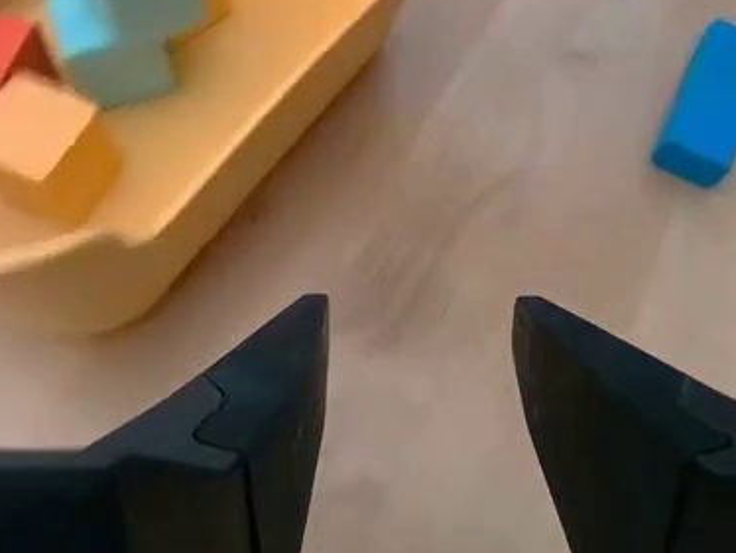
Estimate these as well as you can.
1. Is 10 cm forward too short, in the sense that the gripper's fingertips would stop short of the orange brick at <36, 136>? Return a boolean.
false
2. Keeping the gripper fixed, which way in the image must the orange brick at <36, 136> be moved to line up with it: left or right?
right
